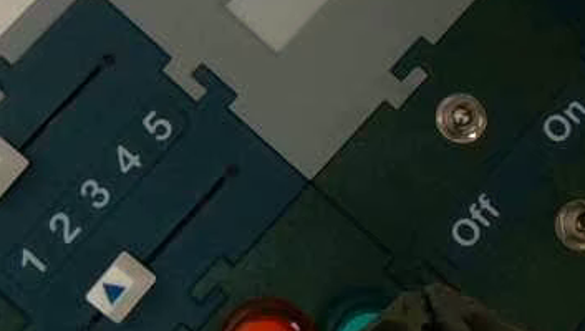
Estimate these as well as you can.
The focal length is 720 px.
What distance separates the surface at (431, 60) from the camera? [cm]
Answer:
24.3 cm
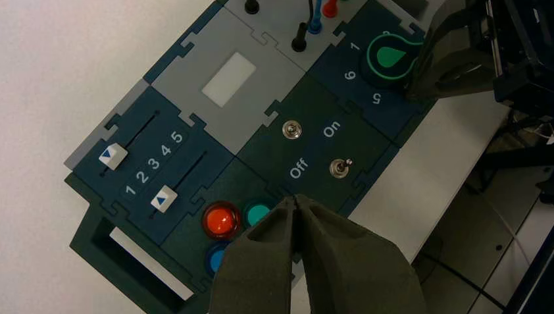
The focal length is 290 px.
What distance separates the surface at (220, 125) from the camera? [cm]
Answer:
25.4 cm
